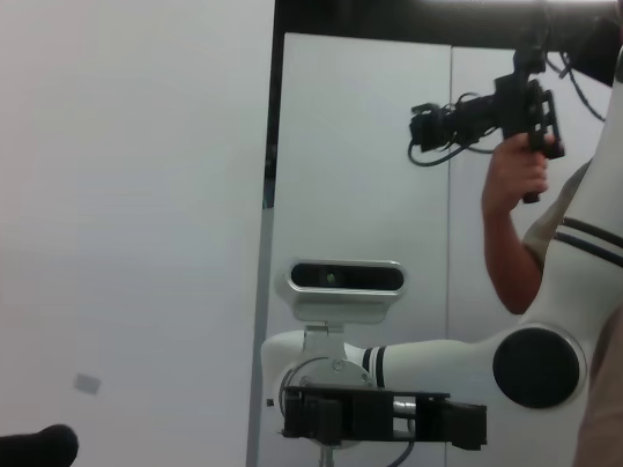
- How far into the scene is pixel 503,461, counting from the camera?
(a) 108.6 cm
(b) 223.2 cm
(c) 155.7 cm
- c
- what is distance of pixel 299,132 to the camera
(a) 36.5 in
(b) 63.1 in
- b
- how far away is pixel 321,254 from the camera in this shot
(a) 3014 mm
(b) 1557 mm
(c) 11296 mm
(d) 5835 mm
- b
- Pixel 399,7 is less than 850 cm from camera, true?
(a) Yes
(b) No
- a
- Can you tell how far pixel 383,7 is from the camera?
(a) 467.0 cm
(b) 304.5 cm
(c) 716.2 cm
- a
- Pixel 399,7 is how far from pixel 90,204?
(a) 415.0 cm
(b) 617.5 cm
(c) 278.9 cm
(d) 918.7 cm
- a
